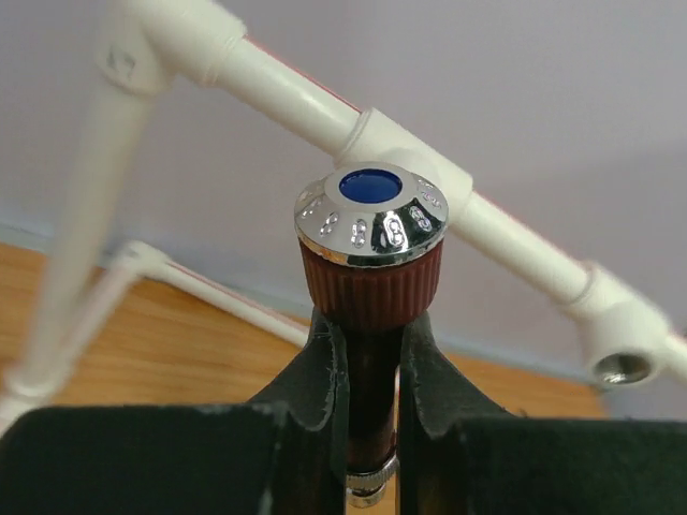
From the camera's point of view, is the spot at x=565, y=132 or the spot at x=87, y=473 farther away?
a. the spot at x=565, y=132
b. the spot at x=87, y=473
a

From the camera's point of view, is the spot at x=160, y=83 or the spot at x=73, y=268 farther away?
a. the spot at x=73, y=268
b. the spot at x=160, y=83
a

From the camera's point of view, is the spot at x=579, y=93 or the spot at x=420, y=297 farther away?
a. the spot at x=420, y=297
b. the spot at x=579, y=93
b

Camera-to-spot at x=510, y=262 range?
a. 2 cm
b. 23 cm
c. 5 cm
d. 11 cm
b

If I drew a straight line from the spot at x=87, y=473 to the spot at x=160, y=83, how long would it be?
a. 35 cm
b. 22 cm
b

